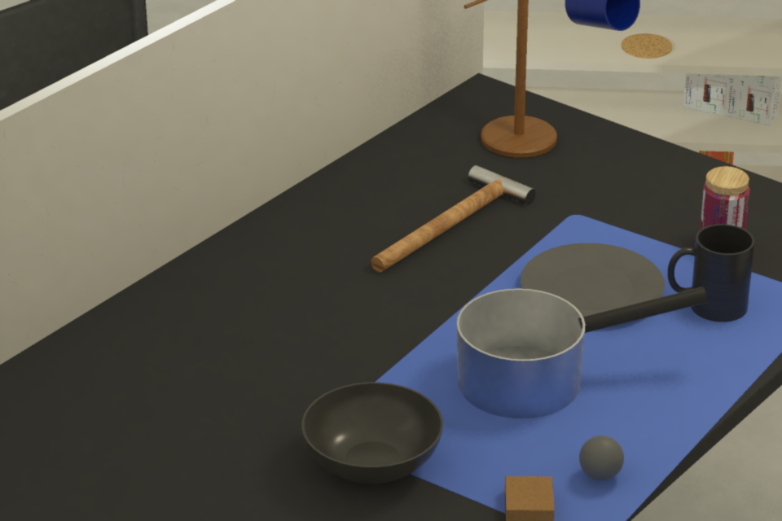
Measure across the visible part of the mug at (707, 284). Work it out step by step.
Physical size: about 13.3 cm
Endpoints: (704, 318), (714, 224)
Size in pixels = sqrt((714 - 704)^2 + (318 - 224)^2) = 95 px
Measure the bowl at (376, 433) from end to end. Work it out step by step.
Physical size: about 17.6 cm
Endpoints: (303, 433), (441, 433)
Size in pixels = 441 - 303 = 138 px
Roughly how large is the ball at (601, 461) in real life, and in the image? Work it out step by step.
Physical size: about 5.5 cm
Endpoints: (601, 435), (601, 479)
Size in pixels = 479 - 435 = 44 px
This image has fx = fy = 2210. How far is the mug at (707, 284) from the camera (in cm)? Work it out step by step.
Distance from the camera = focal length * physical size / size in pixels = 2210 * 13.3 / 95 = 309.4 cm
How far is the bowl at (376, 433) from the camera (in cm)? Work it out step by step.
Distance from the camera = focal length * physical size / size in pixels = 2210 * 17.6 / 138 = 281.9 cm
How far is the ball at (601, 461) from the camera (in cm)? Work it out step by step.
Distance from the camera = focal length * physical size / size in pixels = 2210 * 5.5 / 44 = 276.2 cm
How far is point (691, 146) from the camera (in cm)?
411.0
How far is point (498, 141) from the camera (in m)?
3.51
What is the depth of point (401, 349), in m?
3.05
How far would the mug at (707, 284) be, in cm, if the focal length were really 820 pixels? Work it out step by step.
Distance from the camera = focal length * physical size / size in pixels = 820 * 13.3 / 95 = 114.8 cm
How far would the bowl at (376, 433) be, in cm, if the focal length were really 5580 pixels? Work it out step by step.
Distance from the camera = focal length * physical size / size in pixels = 5580 * 17.6 / 138 = 711.7 cm
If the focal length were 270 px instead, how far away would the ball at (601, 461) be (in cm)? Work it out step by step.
Distance from the camera = focal length * physical size / size in pixels = 270 * 5.5 / 44 = 33.8 cm
